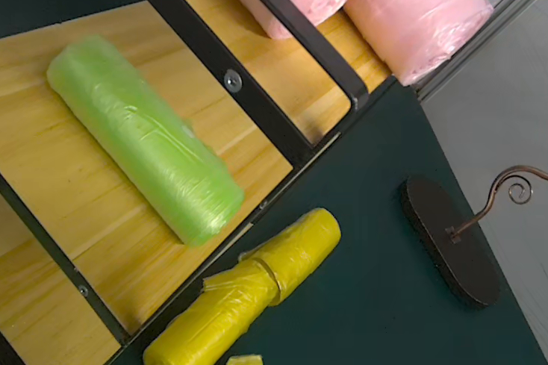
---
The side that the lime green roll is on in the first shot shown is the left.
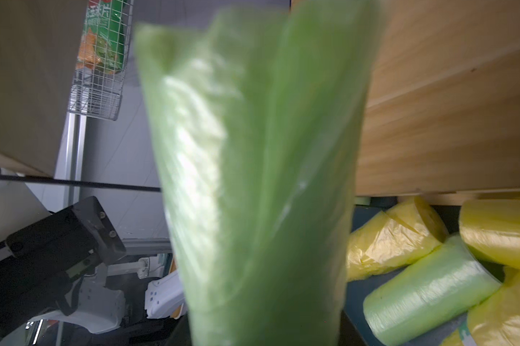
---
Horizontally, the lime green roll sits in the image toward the right.
